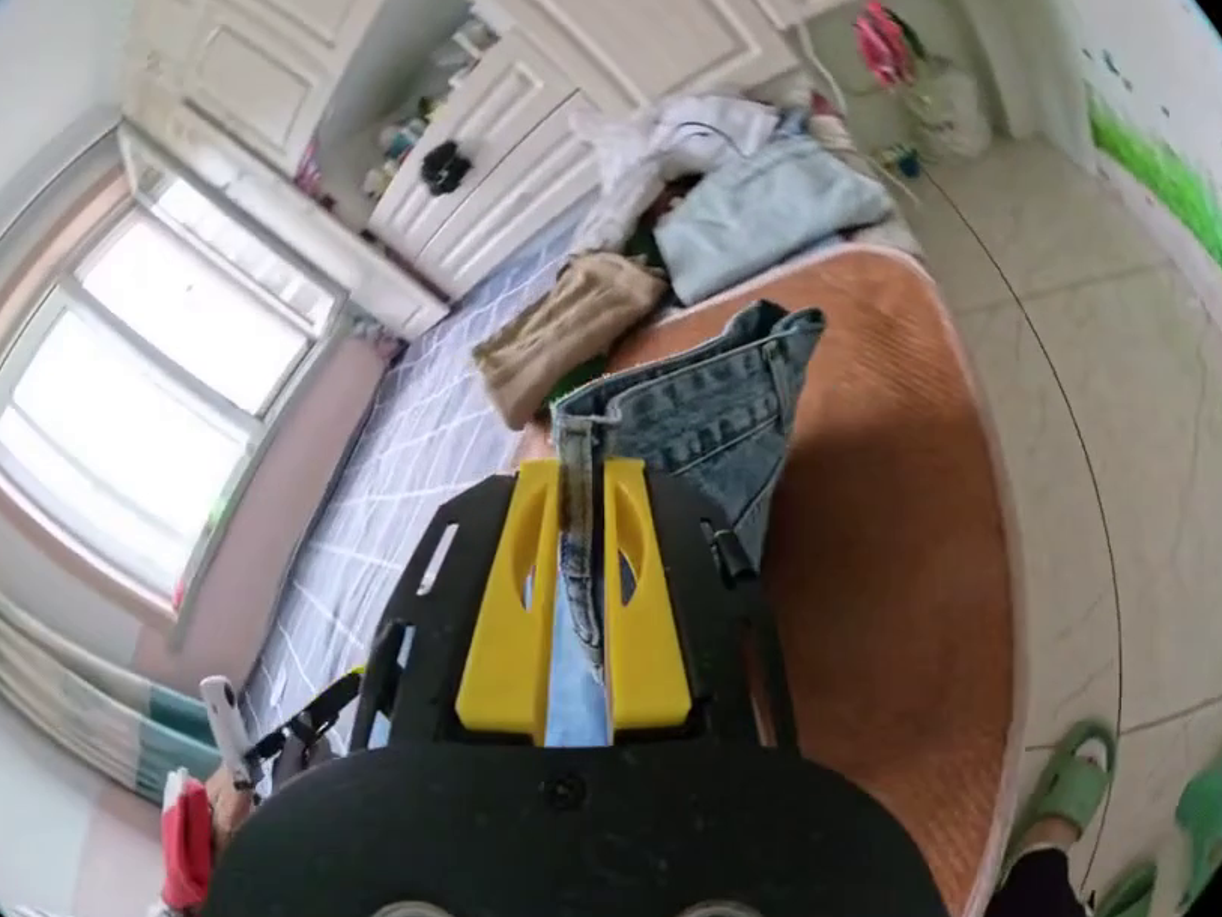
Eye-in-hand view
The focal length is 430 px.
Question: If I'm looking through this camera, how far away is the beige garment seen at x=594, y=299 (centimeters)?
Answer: Roughly 74.2 cm from the viewpoint.

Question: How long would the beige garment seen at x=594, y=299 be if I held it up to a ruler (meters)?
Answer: My estimate is 0.362 m.

